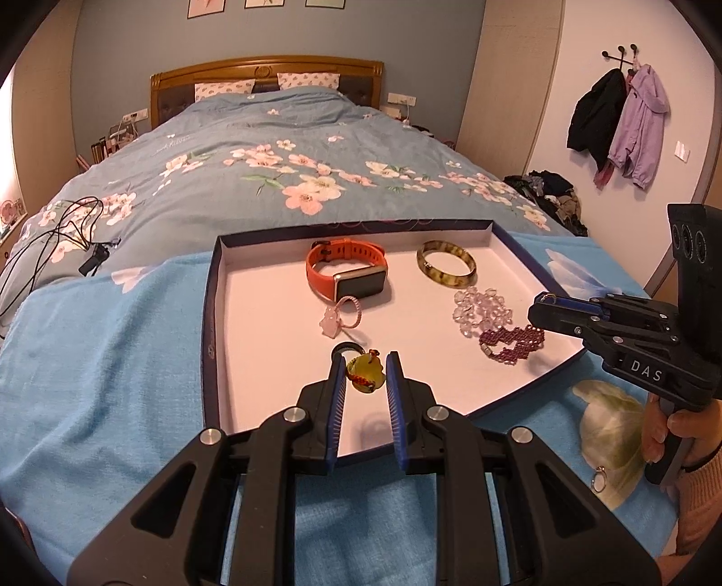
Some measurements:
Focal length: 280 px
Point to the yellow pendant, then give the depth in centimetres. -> [364, 373], 12.8 cm
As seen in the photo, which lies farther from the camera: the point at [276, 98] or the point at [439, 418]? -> the point at [276, 98]
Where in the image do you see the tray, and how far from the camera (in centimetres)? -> [208, 315], 15.2 cm
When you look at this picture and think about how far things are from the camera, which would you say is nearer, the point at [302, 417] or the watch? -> the point at [302, 417]
